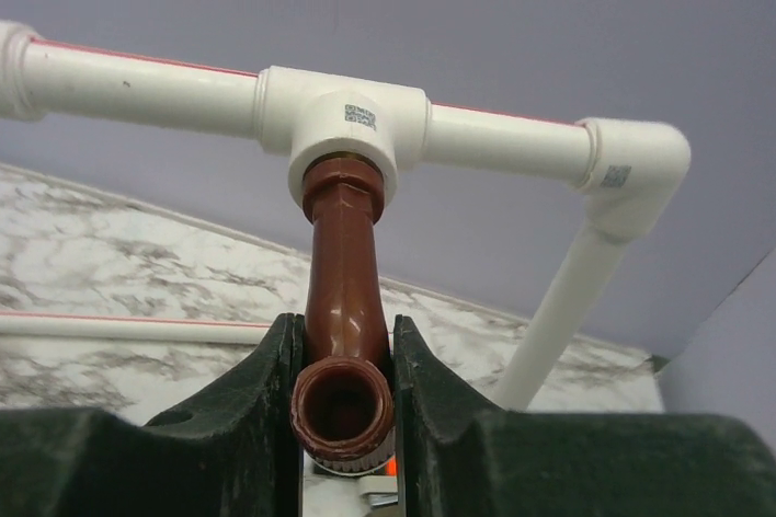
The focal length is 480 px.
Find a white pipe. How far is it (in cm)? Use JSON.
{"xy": [594, 254], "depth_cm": 22.8}
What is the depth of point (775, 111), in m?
0.454
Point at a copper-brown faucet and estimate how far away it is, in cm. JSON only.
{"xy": [342, 399], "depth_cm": 10.6}
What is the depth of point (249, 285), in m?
0.636
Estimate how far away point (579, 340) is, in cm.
66.5
